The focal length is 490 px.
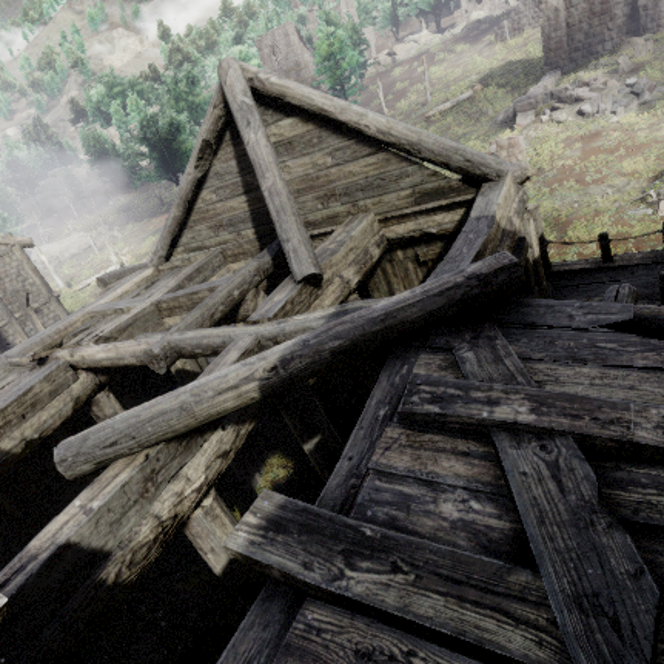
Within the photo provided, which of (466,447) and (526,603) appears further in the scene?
(466,447)

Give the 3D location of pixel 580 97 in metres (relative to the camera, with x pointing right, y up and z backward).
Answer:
(11.24, 10.55, -24.21)

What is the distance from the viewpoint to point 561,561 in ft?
8.24

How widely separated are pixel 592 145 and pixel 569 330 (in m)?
20.6

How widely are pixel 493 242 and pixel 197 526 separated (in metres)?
5.41

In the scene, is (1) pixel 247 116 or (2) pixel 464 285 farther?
(1) pixel 247 116

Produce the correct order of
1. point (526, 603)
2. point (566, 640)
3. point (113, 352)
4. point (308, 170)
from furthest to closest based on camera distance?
point (308, 170) → point (113, 352) → point (526, 603) → point (566, 640)

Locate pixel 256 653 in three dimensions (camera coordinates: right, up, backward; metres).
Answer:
(-0.40, -1.70, -2.44)

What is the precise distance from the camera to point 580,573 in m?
2.44

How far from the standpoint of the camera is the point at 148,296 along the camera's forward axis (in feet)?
34.8

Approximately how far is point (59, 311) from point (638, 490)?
92.7ft

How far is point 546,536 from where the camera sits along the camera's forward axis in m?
2.65

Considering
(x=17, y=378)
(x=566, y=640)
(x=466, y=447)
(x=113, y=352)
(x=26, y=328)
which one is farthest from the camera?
(x=26, y=328)

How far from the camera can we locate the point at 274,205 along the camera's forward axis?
787 centimetres

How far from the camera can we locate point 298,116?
9.50 m

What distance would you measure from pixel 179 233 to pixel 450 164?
6597 millimetres

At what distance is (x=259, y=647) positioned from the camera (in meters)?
2.47

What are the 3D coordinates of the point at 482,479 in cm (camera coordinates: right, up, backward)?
(97, -97, -317)

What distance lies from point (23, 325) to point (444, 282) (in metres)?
25.7

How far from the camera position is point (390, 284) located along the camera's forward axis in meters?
10.8

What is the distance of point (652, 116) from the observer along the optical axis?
73.4 feet

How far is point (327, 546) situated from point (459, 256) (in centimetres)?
453

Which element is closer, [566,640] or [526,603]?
[566,640]
